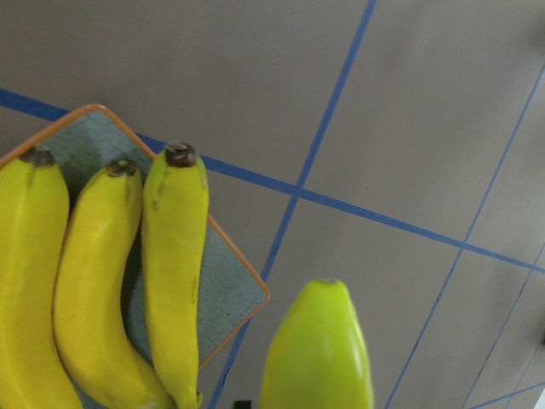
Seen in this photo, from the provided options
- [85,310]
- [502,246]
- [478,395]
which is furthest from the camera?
[478,395]

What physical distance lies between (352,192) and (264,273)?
0.445ft

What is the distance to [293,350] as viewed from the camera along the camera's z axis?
11.3cm

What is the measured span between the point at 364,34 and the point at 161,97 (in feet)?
0.69

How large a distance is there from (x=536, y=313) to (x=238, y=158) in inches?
42.98

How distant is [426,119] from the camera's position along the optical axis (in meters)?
0.48

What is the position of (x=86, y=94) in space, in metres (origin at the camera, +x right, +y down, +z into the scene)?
(-0.122, -0.074, 0.260)

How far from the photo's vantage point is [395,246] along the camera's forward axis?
1.777 feet

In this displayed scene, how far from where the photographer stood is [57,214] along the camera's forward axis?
0.640 feet

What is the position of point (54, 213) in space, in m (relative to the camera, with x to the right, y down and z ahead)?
(-0.106, 0.004, 0.193)

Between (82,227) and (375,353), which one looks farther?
(375,353)

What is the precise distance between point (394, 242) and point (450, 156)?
0.14 meters

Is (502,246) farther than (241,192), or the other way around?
(502,246)

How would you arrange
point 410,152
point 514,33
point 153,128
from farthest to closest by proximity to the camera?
point 514,33 → point 410,152 → point 153,128

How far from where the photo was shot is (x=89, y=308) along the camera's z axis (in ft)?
0.75

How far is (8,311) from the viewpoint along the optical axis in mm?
200

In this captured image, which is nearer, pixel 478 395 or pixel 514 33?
pixel 514 33

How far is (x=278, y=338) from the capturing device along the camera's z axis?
0.389 ft

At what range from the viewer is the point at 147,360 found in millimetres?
295

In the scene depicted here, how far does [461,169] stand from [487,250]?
239 mm

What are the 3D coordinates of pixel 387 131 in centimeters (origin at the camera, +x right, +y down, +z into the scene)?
(13.1, -8.5, 44.9)

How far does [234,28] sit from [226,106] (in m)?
0.06

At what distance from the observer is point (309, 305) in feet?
0.39
